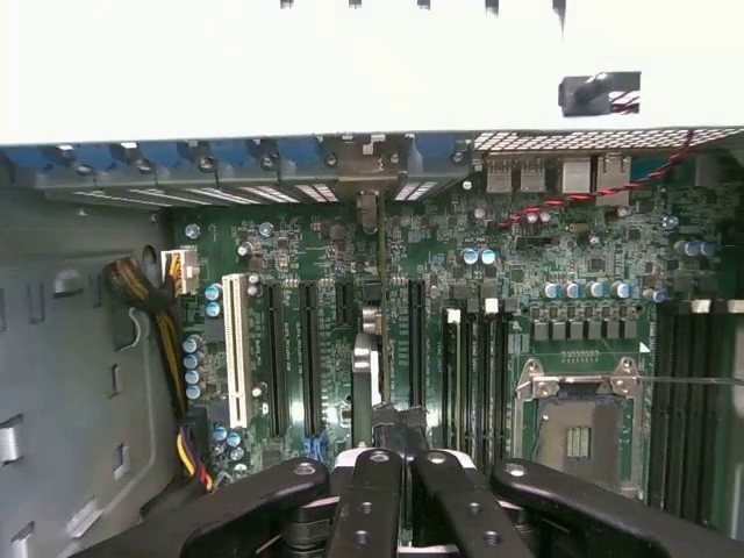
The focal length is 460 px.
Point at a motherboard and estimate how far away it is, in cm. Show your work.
Location: (515, 330)
Endpoints: (184, 340), (660, 329)
Span in pixels = √((660 - 184)² + (340 - 329)²) = 476 px
Physical span ≈ 27.5 cm
Depth = focal length × physical span / span in pixels = 460 × 27.5 / 476 = 26.6 cm
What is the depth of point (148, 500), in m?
0.232
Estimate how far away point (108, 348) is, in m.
0.204
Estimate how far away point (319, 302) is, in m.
0.262
